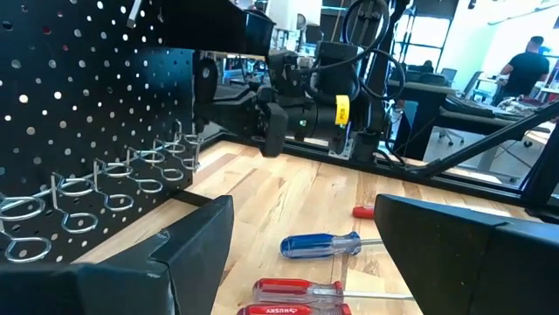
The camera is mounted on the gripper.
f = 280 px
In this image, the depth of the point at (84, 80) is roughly 25.5 centimeters.
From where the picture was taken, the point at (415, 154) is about 113.4 centimeters away.
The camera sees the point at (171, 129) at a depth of 37.8 centimeters.
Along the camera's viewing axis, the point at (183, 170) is 42.6 centimeters out.
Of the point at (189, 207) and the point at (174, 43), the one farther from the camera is the point at (189, 207).
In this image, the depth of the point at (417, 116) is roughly 108.5 centimeters.
